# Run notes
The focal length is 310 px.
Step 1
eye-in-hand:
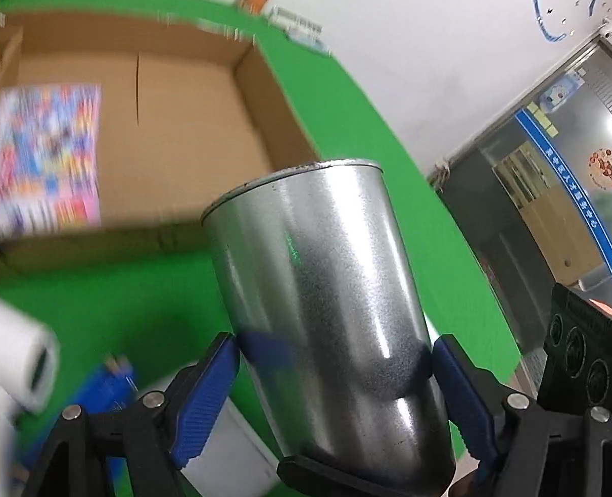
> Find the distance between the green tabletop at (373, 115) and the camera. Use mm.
752
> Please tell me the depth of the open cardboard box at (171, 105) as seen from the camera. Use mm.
337
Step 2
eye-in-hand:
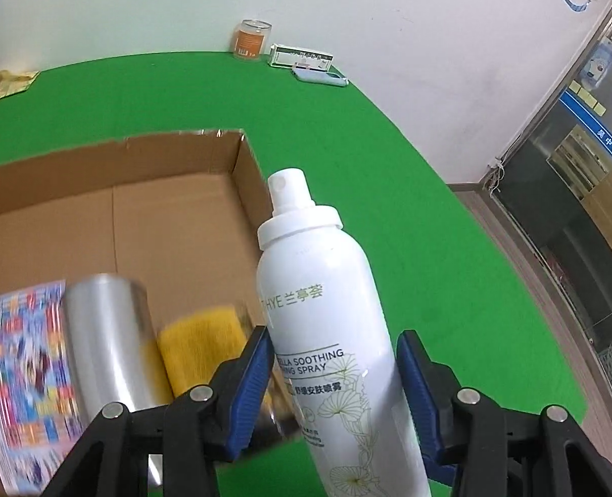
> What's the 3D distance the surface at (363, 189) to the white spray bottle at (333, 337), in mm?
444
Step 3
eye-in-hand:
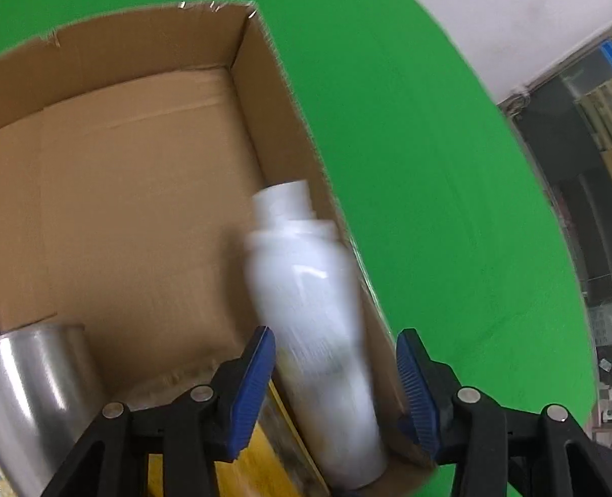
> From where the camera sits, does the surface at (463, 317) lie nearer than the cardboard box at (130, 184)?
No
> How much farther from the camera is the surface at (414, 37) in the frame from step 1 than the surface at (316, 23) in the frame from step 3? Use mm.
711
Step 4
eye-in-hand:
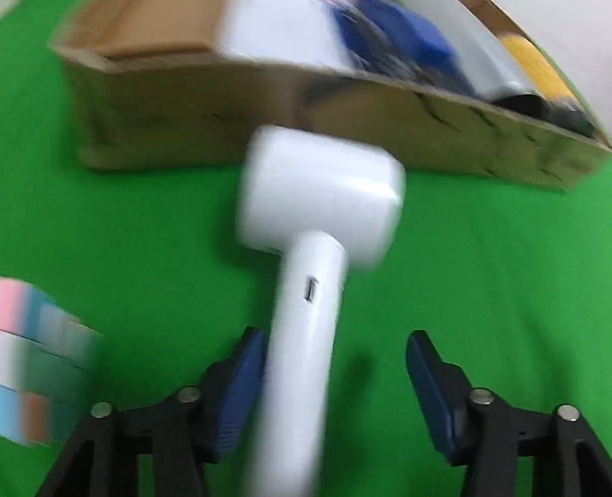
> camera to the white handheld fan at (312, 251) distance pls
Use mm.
115
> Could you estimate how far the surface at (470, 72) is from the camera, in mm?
144
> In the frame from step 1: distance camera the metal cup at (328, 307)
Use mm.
100
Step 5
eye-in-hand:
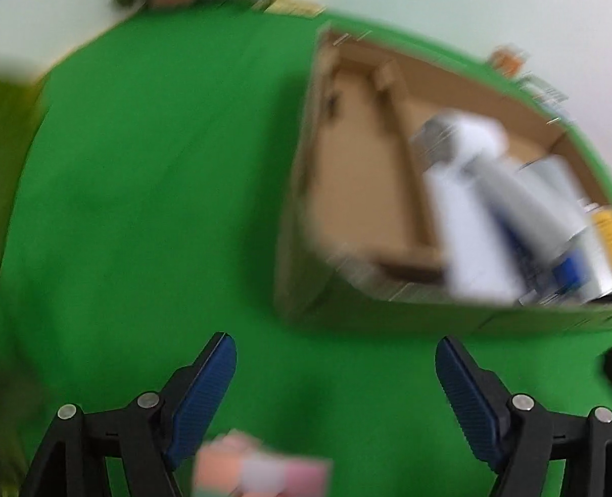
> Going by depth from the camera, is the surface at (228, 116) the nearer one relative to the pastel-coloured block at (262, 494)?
No
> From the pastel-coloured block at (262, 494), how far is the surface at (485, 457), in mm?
86
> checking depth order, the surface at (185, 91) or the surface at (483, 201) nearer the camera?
surface at (483, 201)
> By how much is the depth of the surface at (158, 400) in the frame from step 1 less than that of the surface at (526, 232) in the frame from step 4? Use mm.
129
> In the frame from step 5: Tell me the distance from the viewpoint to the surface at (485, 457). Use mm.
58
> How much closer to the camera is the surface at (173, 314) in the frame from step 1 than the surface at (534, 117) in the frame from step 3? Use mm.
1400
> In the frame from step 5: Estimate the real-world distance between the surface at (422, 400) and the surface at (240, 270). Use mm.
147
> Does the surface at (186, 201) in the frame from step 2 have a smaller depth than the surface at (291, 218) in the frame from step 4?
No
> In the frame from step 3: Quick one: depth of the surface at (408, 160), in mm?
314
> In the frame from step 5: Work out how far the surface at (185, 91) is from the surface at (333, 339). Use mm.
312
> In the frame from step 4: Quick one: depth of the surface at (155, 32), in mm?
124
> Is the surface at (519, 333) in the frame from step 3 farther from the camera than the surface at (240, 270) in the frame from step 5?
Yes
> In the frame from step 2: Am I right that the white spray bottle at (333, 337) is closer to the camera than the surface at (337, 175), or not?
Yes
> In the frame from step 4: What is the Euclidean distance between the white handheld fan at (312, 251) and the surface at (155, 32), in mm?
148
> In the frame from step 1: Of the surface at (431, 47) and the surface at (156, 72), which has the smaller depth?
surface at (156, 72)
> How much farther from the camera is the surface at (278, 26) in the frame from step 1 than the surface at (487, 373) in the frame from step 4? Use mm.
598
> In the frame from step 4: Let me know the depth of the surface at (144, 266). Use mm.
137
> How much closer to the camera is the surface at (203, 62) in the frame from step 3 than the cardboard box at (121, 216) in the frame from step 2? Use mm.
88
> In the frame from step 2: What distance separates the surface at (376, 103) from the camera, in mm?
1105
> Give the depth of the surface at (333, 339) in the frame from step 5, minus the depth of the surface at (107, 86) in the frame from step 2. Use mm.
-303
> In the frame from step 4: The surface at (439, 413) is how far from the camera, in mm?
72
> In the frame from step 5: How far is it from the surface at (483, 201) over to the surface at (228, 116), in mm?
251
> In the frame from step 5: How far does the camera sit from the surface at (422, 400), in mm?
174
